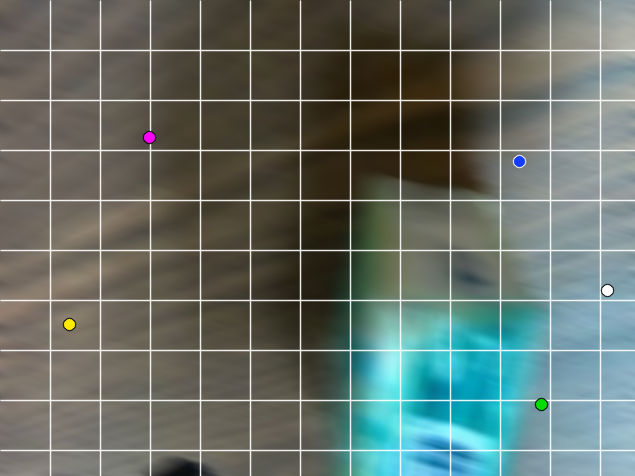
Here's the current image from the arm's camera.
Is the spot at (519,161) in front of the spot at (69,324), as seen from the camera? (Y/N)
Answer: Y.
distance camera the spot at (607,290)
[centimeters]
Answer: ~14.1 centimeters.
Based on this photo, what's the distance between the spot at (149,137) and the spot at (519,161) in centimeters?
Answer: ~7.8 centimeters.
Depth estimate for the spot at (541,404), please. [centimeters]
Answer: ~15.7 centimeters.
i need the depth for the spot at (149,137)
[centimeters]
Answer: ~14.9 centimeters.
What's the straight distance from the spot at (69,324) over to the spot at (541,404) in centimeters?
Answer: ~11.9 centimeters.
